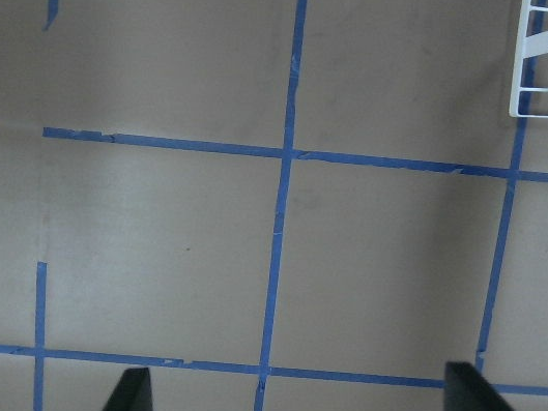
[request] How much distance separates the camera from pixel <258, 256>?
[reply] Somewhere near 516 millimeters.
[request] please estimate depth for pixel <501, 362>
[reply] I'd estimate 546 millimeters.
[request] Between pixel <509, 304> and pixel <254, 313>, how far is it?
[reply] The distance is about 279 millimeters.
